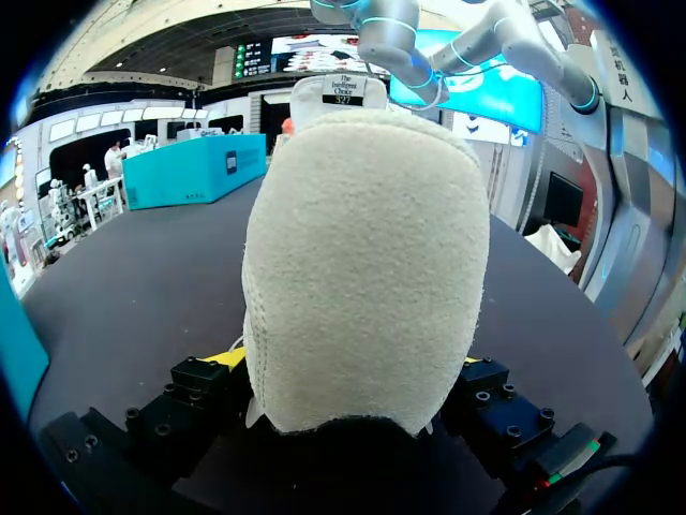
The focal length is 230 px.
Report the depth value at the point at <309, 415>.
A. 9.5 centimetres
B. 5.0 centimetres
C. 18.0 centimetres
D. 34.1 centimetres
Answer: B
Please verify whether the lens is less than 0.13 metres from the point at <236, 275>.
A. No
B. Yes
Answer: A
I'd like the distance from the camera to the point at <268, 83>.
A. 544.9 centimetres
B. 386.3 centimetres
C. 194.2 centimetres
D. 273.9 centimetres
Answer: B
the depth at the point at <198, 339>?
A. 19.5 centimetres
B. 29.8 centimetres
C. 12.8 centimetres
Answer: C
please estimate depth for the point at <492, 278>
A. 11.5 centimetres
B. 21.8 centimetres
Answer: B
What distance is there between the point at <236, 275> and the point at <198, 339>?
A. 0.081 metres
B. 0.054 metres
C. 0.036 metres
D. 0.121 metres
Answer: A
